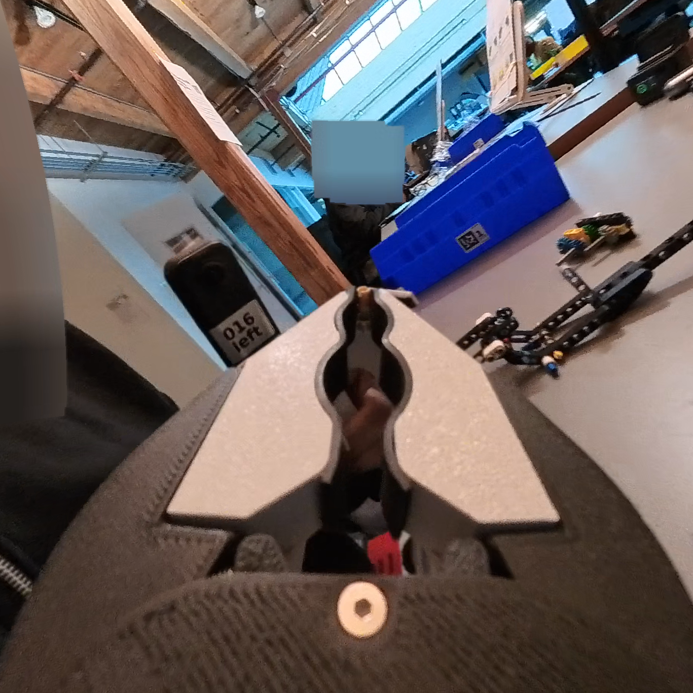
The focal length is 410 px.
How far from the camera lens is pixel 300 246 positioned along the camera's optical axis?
2018 mm

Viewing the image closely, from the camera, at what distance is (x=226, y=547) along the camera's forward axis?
2.47 inches

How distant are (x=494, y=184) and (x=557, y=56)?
435.1 centimetres

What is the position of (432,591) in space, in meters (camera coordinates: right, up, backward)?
(0.011, -0.031, -0.053)

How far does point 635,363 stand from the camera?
225 mm

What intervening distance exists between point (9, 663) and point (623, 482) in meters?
0.206

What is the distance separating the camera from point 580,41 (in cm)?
343.8

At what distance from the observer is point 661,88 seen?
1.926 feet

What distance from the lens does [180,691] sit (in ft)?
0.151

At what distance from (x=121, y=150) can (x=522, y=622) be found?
19.635 feet

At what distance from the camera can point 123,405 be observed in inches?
11.93

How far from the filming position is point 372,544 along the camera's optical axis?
0.884ft

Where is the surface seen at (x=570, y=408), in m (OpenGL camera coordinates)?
(0.131, -0.035, -0.233)

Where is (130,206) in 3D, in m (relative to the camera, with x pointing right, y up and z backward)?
(-2.401, 1.594, -4.612)

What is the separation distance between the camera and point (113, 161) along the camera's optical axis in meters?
4.451
